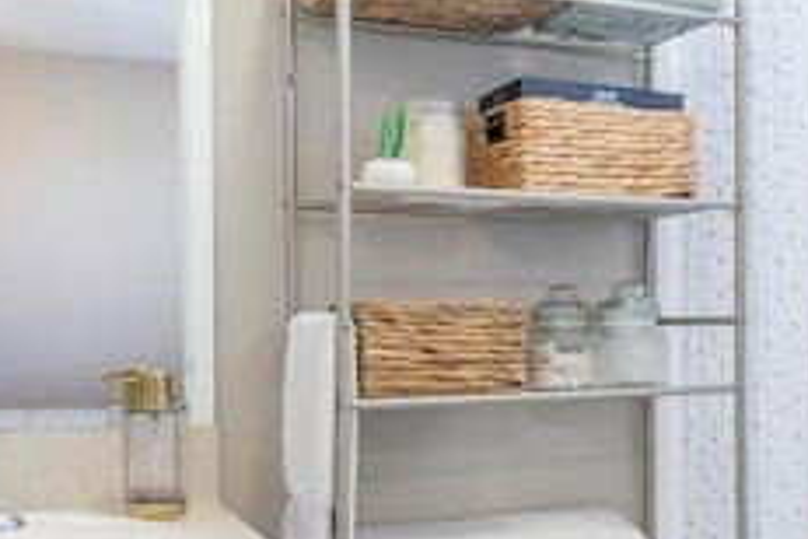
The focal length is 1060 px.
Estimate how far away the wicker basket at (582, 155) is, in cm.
155.6
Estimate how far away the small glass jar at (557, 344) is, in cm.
158.3
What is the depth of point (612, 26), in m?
1.702
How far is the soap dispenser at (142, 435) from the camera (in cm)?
143.8
